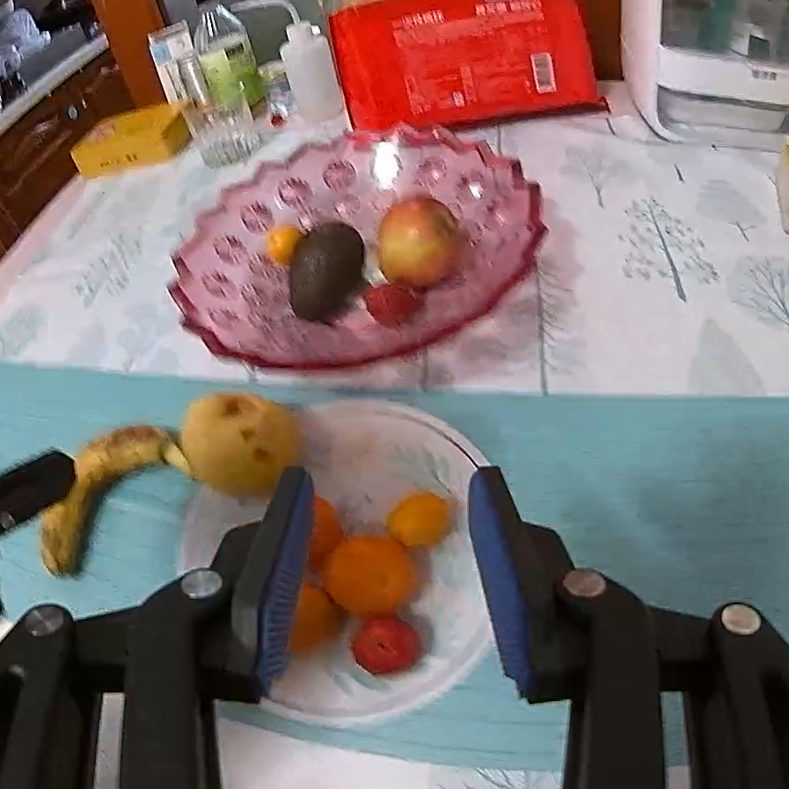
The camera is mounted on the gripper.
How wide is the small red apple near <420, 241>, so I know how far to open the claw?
59 mm
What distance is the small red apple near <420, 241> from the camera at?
371 mm
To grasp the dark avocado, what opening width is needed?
55 mm
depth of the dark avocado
386 mm
